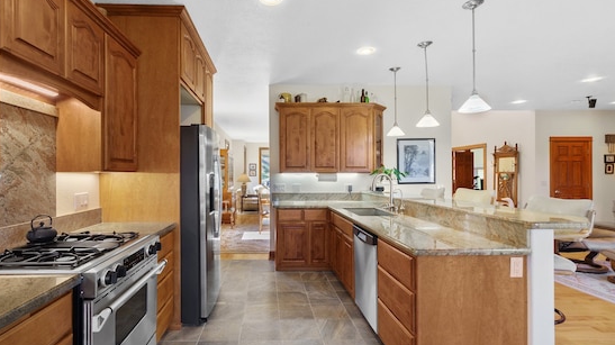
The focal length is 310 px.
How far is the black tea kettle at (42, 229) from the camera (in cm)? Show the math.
Edges: (26, 233), (58, 233)
Real size ≈ 17.5 cm
Size in the image = 58 − 26 = 32 px
Distance = focal length × real size ÷ size in the image = 310 × 17.5 ÷ 32 = 169.5 cm
